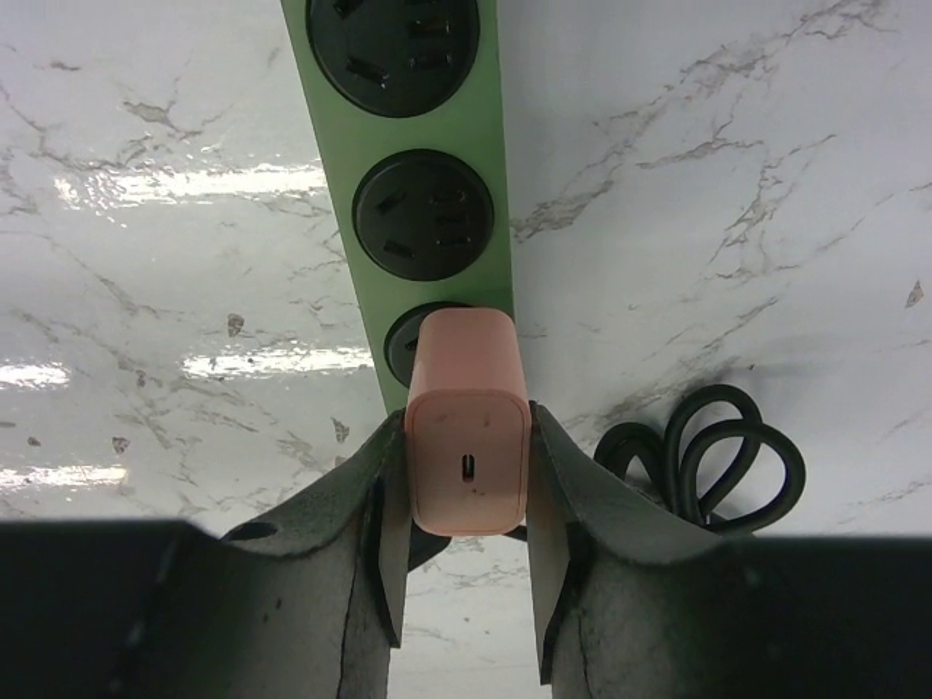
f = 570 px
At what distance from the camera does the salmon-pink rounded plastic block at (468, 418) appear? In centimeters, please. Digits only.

12.2

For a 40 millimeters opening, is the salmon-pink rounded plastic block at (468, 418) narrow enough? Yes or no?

yes

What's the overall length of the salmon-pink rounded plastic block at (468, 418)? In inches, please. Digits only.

2.2

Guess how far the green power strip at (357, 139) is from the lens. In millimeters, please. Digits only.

135

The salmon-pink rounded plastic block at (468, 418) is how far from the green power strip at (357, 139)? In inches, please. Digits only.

2.8

